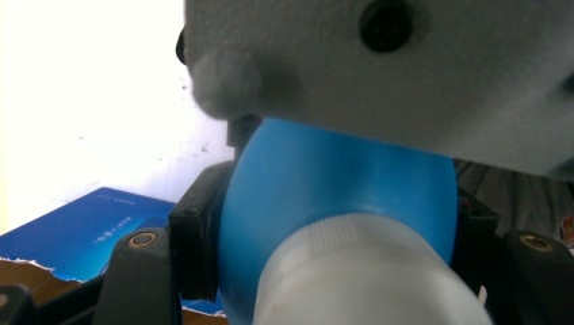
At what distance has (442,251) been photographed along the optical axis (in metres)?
0.073

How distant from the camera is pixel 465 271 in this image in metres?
0.077

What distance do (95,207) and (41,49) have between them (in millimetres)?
195

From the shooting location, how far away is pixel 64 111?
0.357 m

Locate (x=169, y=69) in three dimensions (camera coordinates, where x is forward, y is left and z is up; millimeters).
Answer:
(337, 135, 107)

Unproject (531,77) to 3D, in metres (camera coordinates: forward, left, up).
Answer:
(0.039, -0.032, 0.011)

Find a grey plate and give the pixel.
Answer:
[408, 61]

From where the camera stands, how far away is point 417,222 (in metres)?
0.069

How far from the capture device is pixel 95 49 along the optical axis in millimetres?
335

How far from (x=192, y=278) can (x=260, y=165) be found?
0.036 metres

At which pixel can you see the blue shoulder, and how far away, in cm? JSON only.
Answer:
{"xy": [339, 183], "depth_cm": 6.6}

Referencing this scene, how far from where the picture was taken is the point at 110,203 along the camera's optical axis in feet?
1.128

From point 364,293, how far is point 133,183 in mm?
394

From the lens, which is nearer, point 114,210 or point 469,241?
point 469,241

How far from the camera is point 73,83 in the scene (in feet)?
1.137

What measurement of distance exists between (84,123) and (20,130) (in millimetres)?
85

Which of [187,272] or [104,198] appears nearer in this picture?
[187,272]

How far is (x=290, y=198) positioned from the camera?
0.225 feet

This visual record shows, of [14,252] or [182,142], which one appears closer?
[14,252]
